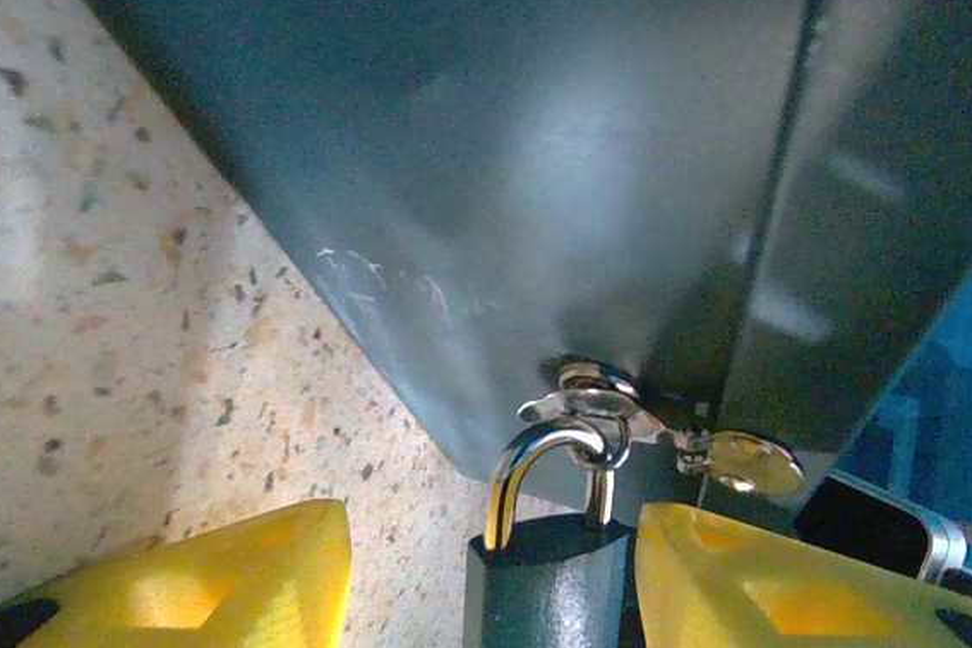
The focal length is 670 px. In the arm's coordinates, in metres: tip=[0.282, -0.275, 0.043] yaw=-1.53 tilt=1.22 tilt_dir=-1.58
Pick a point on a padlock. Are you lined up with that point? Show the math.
Padlock: at (542, 614)
Going straight down, the gripper lands at: (490, 535)
Gap right in the image ≈ -0.005 m (as if seen from straight overhead; perspective puts the point's pixel right of the landing spot)
Gap up in the image ≈ -0.005 m
Image right, in the arm's axes = (cos(yaw), sin(yaw)) = (cos(-1.53), sin(-1.53)) = (0.041, -0.999)
Image up, in the arm's axes = (-sin(yaw), cos(yaw)) = (0.999, 0.041)
Move = gap right · image right + gap up · image up = -0.005 · (0.041, -0.999) + (-0.005) · (0.999, 0.041) = (-0.005, 0.005) m
Goal = tip + move = (0.282, -0.275) + (-0.005, 0.005) = (0.277, -0.270) m
Length of the move = √((-0.005)² + 0.005²) = 0.007 m
Lined up (within 0.02 m)? 0.007 < 0.02, so yes
